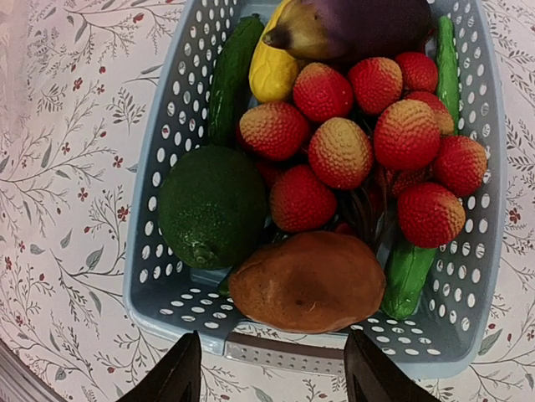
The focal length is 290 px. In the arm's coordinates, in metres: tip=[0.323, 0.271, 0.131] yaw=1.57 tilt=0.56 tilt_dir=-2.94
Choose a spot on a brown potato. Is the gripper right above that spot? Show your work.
Brown potato: at (308, 280)
Going straight down, the gripper lands at: (282, 314)
Error right in the picture ≈ 0.013 m
Error up in the picture ≈ 0.017 m
Picture right, in the arm's axes = (cos(yaw), sin(yaw)) = (cos(1.57), sin(1.57)) = (0.001, 1.000)
Picture up, in the arm's axes = (-sin(yaw), cos(yaw)) = (-1.000, 0.001)
Move = error right × picture right + error up × picture up = 0.013 × (0.001, 1.000) + 0.017 × (-1.000, 0.001) = (-0.017, 0.013) m
Target = tip + move = (0.323, 0.271) + (-0.017, 0.013) = (0.306, 0.284) m
Length of the move = √((-0.017)² + 0.013²) = 0.021 m
Lined up (within 0.02 m)? 0.021 ≥ 0.02, so no
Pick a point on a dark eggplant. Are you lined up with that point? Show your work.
Dark eggplant: at (369, 23)
Going straight down, the gripper lands at: (282, 314)
Error right in the picture ≈ 0.059 m
Error up in the picture ≈ 0.161 m
Picture right, in the arm's axes = (cos(yaw), sin(yaw)) = (cos(1.57), sin(1.57)) = (0.001, 1.000)
Picture up, in the arm's axes = (-sin(yaw), cos(yaw)) = (-1.000, 0.001)
Move = error right × picture right + error up × picture up = 0.059 × (0.001, 1.000) + 0.161 × (-1.000, 0.001) = (-0.161, 0.059) m
Target = tip + move = (0.323, 0.271) + (-0.161, 0.059) = (0.162, 0.330) m
Length of the move = √((-0.161)² + 0.059²) = 0.171 m
Lined up (within 0.02 m)? 0.171 ≥ 0.02, so no
